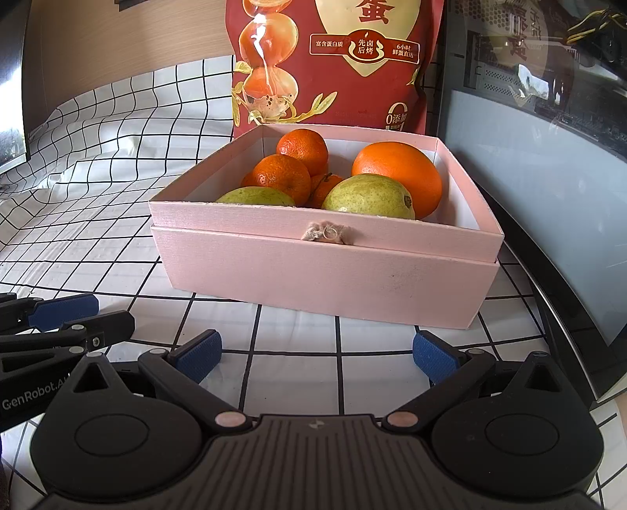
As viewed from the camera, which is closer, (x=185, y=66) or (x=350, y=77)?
(x=350, y=77)

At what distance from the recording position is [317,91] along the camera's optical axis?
0.924 ft

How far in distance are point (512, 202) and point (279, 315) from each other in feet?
0.654

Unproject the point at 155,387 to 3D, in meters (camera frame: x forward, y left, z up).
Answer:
(0.068, 0.045, -0.035)

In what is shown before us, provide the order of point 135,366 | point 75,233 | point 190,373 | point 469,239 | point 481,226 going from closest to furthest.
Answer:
point 135,366, point 190,373, point 469,239, point 481,226, point 75,233

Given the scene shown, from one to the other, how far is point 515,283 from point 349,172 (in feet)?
0.656

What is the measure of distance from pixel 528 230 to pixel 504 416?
180 millimetres

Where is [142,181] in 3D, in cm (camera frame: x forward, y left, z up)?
(35.8, 25.3, 11.8)

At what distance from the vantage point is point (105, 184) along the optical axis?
1.177ft

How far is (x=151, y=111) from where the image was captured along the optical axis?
1.235 feet

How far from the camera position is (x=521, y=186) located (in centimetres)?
18.1

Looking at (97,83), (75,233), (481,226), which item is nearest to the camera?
(481,226)

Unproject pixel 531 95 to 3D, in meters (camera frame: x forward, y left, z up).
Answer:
(0.206, -0.227, 0.177)

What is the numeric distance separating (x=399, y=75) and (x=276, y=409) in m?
0.315

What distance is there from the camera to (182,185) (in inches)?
6.96

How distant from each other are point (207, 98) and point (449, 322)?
0.445 m

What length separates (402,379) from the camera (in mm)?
138

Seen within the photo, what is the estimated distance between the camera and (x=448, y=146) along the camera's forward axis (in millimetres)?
315

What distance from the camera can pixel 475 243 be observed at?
12.6 cm

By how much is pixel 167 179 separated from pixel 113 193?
0.087 metres

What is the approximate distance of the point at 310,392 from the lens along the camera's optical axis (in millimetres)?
134

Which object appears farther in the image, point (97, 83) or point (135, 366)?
point (97, 83)

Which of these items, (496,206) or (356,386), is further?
(496,206)
